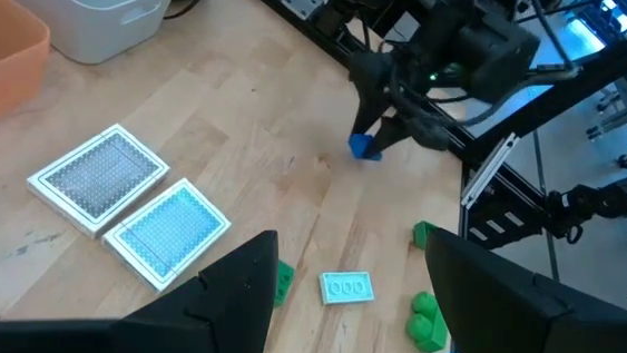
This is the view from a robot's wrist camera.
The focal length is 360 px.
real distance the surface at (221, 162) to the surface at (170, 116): 7.4 centimeters
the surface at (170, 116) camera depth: 39.9 centimeters
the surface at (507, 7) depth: 37.6 centimeters
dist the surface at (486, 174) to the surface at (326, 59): 34.1 centimeters
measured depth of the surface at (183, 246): 32.0 centimeters
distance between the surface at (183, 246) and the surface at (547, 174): 351.7 centimeters
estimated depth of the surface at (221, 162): 40.5 centimeters
